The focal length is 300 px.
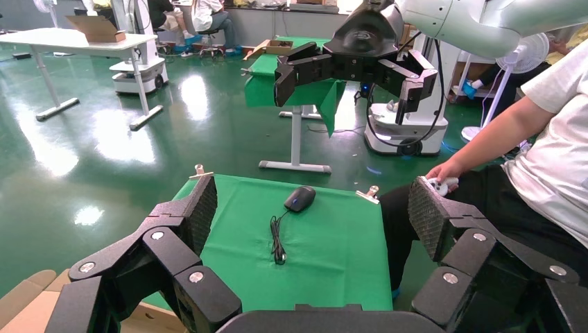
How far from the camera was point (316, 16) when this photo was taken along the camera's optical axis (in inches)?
196.26

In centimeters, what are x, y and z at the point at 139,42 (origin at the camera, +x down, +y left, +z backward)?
(-117.7, 143.7, -276.2)

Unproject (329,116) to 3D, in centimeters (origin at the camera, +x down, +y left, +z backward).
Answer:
(-32.2, -20.8, -180.4)

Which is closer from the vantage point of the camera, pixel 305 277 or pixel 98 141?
pixel 305 277

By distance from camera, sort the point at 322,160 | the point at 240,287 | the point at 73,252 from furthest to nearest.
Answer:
the point at 322,160, the point at 73,252, the point at 240,287

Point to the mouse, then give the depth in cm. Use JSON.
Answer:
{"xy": [300, 199], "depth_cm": 85.2}

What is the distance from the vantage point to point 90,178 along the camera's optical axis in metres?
2.196

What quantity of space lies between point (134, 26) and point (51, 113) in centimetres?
131.3

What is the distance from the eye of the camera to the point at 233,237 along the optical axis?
2.465 ft

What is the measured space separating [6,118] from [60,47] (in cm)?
101.2

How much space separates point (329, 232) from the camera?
2.582 feet

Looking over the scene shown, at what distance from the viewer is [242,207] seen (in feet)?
2.772

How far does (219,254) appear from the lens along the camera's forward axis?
70.3 centimetres

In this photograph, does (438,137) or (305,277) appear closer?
(305,277)

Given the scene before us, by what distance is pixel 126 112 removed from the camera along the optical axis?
10.399 feet

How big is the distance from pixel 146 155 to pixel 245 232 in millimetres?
2070

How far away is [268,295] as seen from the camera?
62.5 centimetres

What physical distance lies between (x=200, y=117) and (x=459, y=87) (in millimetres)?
2937
